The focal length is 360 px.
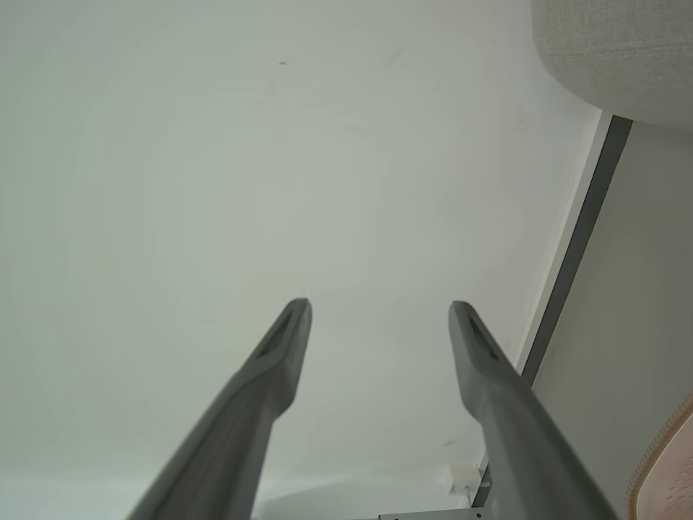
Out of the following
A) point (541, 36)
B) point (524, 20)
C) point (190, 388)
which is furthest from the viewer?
point (190, 388)

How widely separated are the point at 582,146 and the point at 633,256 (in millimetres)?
212

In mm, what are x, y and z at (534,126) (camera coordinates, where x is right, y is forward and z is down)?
(317, 578, -228)

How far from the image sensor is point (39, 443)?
904mm

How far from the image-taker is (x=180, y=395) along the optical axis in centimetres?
84.0

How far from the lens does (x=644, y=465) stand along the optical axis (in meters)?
0.346

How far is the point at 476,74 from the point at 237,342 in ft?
2.233

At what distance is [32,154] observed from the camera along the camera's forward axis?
1.992ft

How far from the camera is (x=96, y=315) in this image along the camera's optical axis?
0.742 metres

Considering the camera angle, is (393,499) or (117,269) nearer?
(117,269)

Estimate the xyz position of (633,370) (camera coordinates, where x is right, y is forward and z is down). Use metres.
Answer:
(0.494, 0.534, 0.190)

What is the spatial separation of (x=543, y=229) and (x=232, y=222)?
0.588 m

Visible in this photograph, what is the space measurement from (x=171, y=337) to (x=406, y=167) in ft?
1.946

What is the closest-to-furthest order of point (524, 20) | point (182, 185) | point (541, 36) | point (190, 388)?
point (541, 36) → point (524, 20) → point (182, 185) → point (190, 388)

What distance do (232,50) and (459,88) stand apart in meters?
0.342

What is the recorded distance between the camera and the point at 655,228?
516 mm

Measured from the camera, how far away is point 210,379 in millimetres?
819

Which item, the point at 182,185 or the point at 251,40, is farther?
the point at 182,185

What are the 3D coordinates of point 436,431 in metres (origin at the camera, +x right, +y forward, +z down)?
(0.244, 0.906, 0.470)

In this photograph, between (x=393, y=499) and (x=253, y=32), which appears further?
(x=393, y=499)

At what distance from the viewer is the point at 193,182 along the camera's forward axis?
62.7cm

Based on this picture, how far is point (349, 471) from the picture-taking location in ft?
3.223

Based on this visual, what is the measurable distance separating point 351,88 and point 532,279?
50.8 cm
